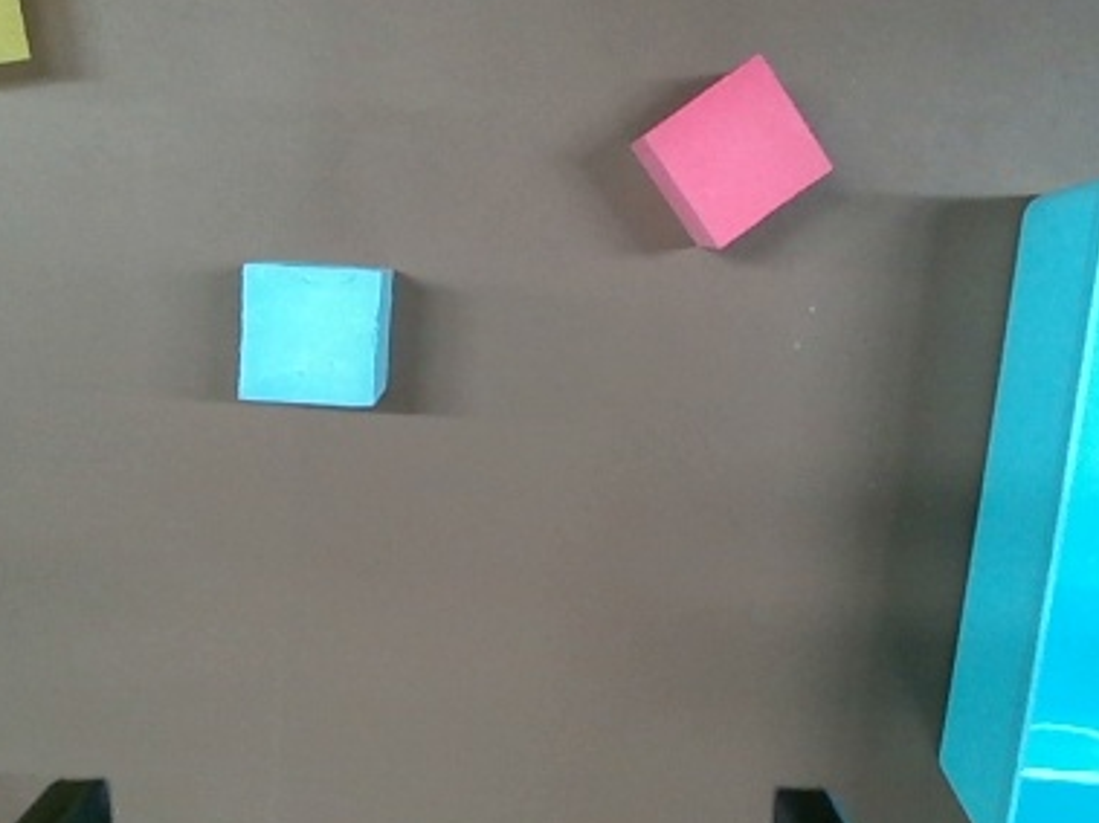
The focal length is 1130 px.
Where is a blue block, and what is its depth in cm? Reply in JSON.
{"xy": [317, 320], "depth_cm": 49.2}
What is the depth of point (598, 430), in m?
0.558
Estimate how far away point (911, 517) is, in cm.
56.4
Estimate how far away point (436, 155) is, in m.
0.538
